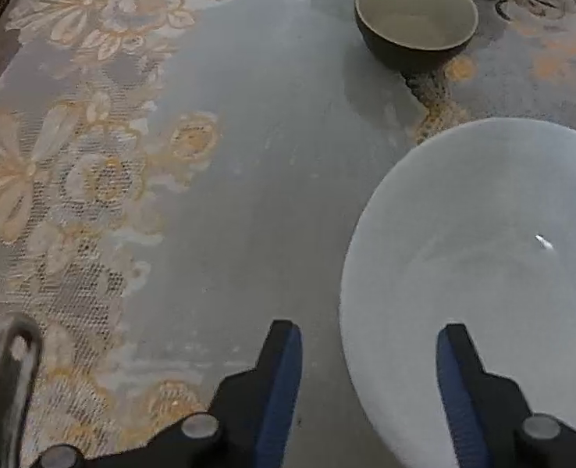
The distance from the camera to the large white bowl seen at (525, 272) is sixteen centimetres.
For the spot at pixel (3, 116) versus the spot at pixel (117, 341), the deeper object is the spot at pixel (3, 116).
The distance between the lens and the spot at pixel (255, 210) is twenty centimetres.
